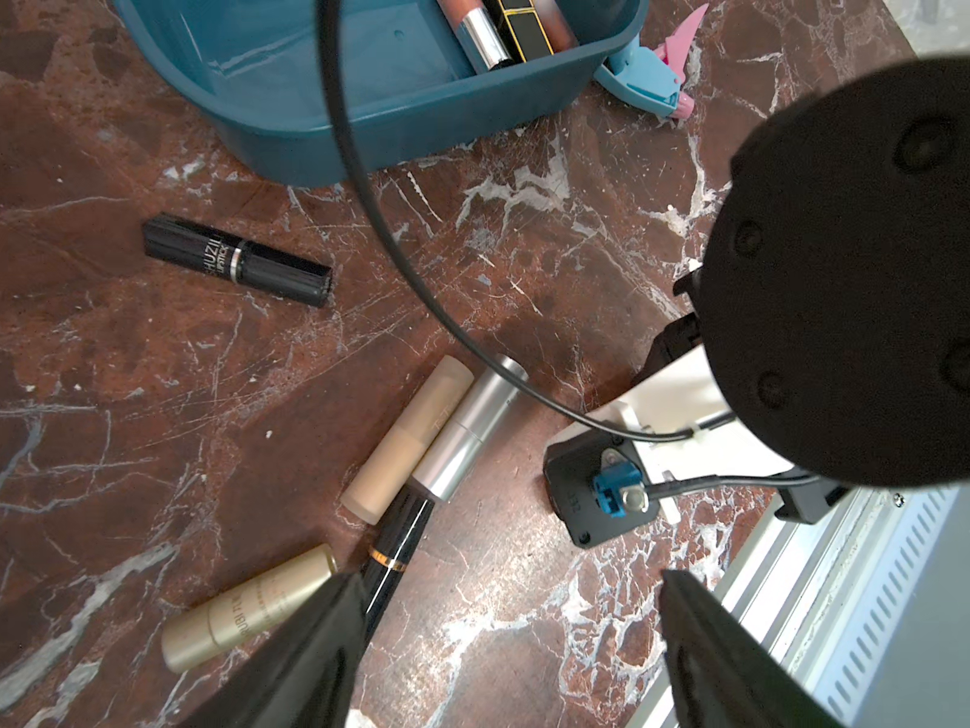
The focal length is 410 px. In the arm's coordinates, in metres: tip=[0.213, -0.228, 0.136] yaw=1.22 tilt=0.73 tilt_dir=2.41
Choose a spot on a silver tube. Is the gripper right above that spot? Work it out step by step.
Silver tube: at (449, 458)
Spot straight below the gripper: (433, 512)
Offset right in the image ≈ 0.004 m
Offset up in the image ≈ 0.027 m
Image right, in the arm's axes = (cos(yaw), sin(yaw)) = (cos(1.22), sin(1.22)) = (0.344, 0.939)
Image up, in the arm's axes = (-sin(yaw), cos(yaw)) = (-0.939, 0.344)
Move = offset right × image right + offset up × image up = 0.004 × (0.344, 0.939) + 0.027 × (-0.939, 0.344) = (-0.024, 0.013) m
Goal = tip + move = (0.213, -0.228) + (-0.024, 0.013) = (0.189, -0.215) m
Length of the move = √((-0.024)² + 0.013²) = 0.027 m
Lined up (within 0.02 m)? 0.027 ≥ 0.02, so no
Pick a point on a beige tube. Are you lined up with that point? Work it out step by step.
Beige tube: at (393, 461)
Spot straight below the gripper: (433, 512)
Offset right in the image ≈ -0.022 m
Offset up in the image ≈ 0.026 m
Image right, in the arm's axes = (cos(yaw), sin(yaw)) = (cos(1.22), sin(1.22)) = (0.344, 0.939)
Image up, in the arm's axes = (-sin(yaw), cos(yaw)) = (-0.939, 0.344)
Move = offset right × image right + offset up × image up = -0.022 × (0.344, 0.939) + 0.026 × (-0.939, 0.344) = (-0.032, -0.012) m
Goal = tip + move = (0.213, -0.228) + (-0.032, -0.012) = (0.181, -0.240) m
Length of the move = √((-0.032)² + (-0.012)²) = 0.034 m
Lined up (within 0.02 m)? 0.034 ≥ 0.02, so no
